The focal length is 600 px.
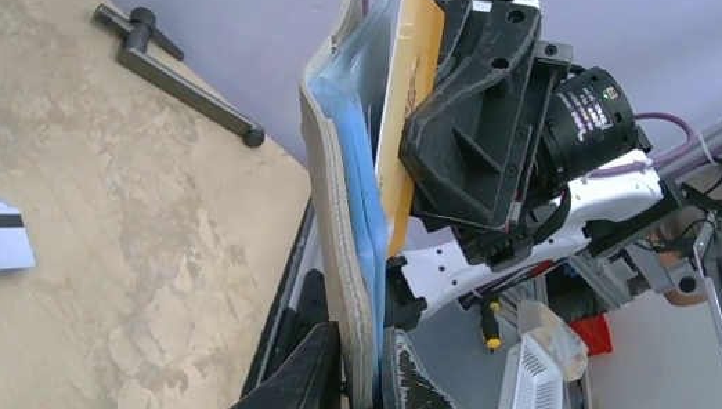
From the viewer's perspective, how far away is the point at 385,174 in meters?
0.181

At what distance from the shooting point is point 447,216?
0.243 m

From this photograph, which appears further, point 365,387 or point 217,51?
point 217,51

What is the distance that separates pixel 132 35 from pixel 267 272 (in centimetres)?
31.4

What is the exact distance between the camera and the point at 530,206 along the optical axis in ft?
1.255

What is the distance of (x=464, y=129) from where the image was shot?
24.2cm

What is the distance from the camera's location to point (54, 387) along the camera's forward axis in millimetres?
450

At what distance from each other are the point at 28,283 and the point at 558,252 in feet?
1.547

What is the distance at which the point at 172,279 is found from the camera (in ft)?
1.911

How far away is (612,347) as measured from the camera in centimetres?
294.0

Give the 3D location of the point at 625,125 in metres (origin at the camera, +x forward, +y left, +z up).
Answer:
(0.336, -0.152, 0.046)

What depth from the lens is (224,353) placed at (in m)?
0.577

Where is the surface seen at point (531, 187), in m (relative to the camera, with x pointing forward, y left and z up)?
(0.367, -0.107, 0.011)

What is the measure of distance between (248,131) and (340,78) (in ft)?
2.116

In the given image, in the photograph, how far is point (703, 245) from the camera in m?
0.696

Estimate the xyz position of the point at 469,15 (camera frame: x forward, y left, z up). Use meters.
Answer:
(0.275, -0.050, 0.086)

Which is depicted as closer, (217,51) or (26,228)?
(26,228)

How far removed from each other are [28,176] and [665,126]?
2.358ft

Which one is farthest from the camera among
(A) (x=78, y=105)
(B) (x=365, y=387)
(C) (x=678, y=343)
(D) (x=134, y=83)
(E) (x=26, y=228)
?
(C) (x=678, y=343)

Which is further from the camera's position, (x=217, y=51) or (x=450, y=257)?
(x=217, y=51)

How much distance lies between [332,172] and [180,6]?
0.705m

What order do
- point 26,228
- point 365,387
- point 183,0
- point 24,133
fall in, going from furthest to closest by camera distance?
point 183,0, point 24,133, point 26,228, point 365,387

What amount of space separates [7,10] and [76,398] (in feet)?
1.333
